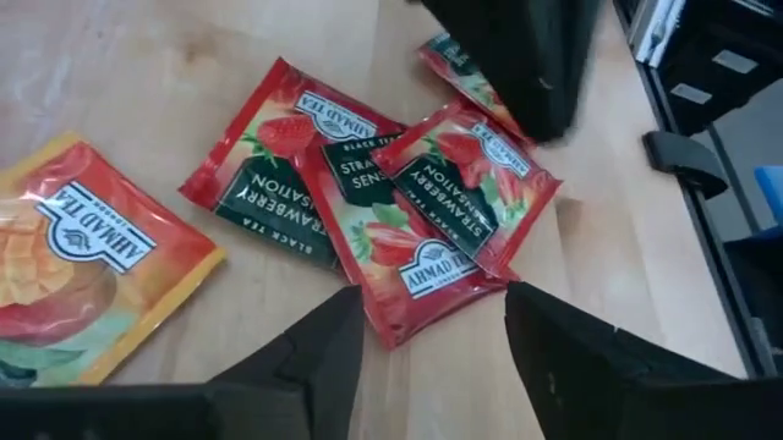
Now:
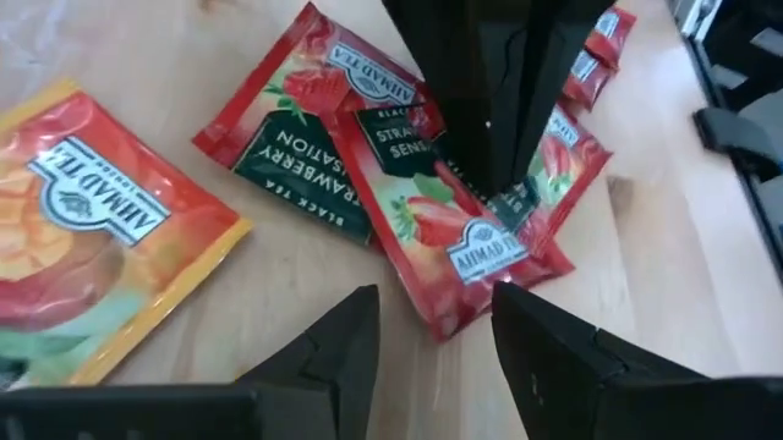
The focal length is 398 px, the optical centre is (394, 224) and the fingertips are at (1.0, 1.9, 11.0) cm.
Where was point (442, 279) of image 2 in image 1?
[394, 294]
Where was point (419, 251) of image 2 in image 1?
[374, 270]
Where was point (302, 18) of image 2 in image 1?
[273, 72]
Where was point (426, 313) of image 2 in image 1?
[378, 324]
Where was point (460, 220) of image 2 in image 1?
[413, 242]
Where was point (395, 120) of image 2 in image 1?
[359, 153]
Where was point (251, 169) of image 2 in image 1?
[230, 209]
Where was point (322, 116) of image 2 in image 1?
[291, 159]
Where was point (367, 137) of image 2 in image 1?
[332, 169]
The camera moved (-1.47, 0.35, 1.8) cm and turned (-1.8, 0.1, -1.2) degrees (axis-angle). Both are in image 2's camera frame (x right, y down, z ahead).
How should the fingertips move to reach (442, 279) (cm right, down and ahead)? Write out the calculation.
Match in image 1: (394, 294)
Lens distortion: small
Corrected for the turn = (394, 294) rotated by (1.8, -0.1, 1.2) degrees = (392, 281)
Disparity in x = 392 - 442 = -50 px
Pixels from centre = 392 - 394 = -2 px
Depth = (focal length · move right - pixels from centre · move ahead) / disparity = (398 · (-1.47) - (-2) · 1.8) / (-50) = (-585.06 - (-3.6)) / (-50) = -581.46 / (-50) = 11.6 cm
Right of the camera = (x - centre x) · depth / focal length = (442 - 394) · 11.6 / 398 = 1.4 cm
Down from the camera = (y - centre y) · depth / focal length = (279 - 224) · 11.6 / 398 = 1.6 cm
Offset = (right, down, depth) - fingertips = (1.4, 1.6, 11.6) - (1.0, 1.9, 11.0) = (0.4, -0.3, 0.6) cm
Between the fingers? maybe
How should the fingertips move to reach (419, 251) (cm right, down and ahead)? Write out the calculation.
Match in image 1: (374, 270)
Lens distortion: small
Corrected for the turn = (374, 270) rotated by (1.8, -0.1, 1.2) degrees = (373, 257)
Disparity in x = 373 - 419 = -46 px
Pixels from centre = 373 - 394 = -21 px
Depth = (focal length · move right - pixels from centre · move ahead) / disparity = (398 · (-1.47) - (-21) · 1.8) / (-46) = (-585.06 - (-37.8)) / (-46) = -547.26 / (-46) = 11.9 cm
Right of the camera = (x - centre x) · depth / focal length = (419 - 394) · 11.9 / 398 = 0.7 cm
Down from the camera = (y - centre y) · depth / focal length = (251 - 224) · 11.9 / 398 = 0.8 cm
Offset = (right, down, depth) - fingertips = (0.7, 0.8, 11.9) - (1.0, 1.9, 11.0) = (-0.3, -1.1, 0.9) cm
Between the fingers? maybe
